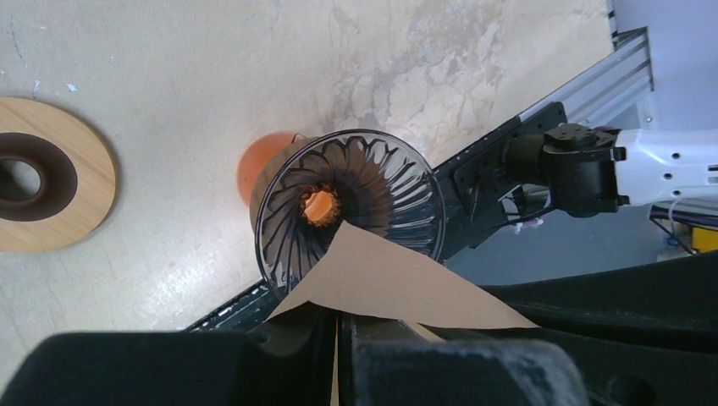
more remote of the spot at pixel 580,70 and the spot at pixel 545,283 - the spot at pixel 580,70
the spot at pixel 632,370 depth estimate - 8.6 centimetres
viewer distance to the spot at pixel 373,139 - 19.1 centimetres
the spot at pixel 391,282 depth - 10.5 centimetres
